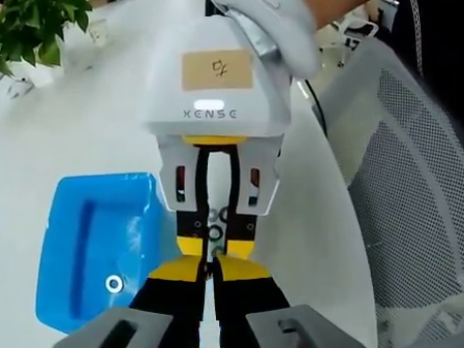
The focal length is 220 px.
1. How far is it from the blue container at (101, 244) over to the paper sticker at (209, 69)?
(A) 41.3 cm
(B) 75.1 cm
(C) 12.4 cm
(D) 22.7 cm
(D) 22.7 cm
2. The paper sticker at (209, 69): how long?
2.5 cm.
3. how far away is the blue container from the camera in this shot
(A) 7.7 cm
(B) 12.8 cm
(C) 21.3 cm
(C) 21.3 cm
